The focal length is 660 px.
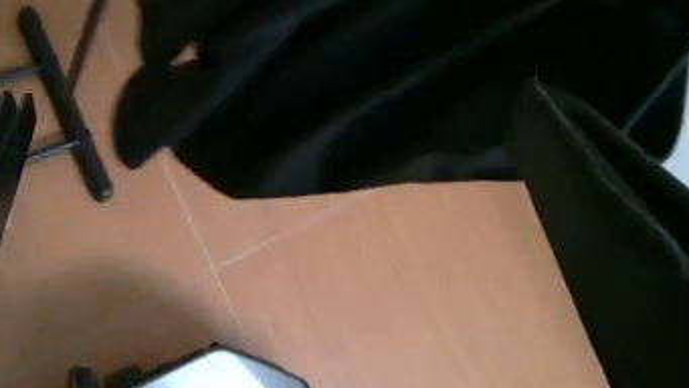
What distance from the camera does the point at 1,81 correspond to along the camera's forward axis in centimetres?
110.5

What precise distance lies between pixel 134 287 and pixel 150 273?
39mm

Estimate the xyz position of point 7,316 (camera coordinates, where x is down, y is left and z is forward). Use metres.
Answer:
(0.207, 0.560, 1.039)

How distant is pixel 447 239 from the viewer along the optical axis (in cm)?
152.6

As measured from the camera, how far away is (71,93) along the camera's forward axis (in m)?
1.104

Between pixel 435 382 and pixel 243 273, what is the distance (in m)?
0.461

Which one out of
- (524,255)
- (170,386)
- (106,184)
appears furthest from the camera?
(524,255)

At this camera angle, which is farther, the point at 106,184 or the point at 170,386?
the point at 106,184

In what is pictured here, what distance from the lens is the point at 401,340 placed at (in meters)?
1.412

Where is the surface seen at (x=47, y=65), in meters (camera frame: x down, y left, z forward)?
(-0.235, 0.545, 1.132)

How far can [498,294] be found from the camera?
1.556 metres

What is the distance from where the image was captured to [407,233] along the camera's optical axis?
4.853 feet

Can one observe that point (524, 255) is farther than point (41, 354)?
Yes

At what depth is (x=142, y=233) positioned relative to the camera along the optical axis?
1.189 meters

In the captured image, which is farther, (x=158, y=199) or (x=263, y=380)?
(x=158, y=199)

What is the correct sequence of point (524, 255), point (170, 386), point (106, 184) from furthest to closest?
1. point (524, 255)
2. point (106, 184)
3. point (170, 386)

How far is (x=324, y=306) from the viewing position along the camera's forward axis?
1.344 metres

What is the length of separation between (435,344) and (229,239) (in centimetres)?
49.0

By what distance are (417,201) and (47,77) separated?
823 millimetres

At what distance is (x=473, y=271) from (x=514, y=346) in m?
0.178

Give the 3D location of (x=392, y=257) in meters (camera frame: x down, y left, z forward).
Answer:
(0.130, -0.093, 1.447)

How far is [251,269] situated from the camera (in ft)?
4.208

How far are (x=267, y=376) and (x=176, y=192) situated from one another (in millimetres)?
425
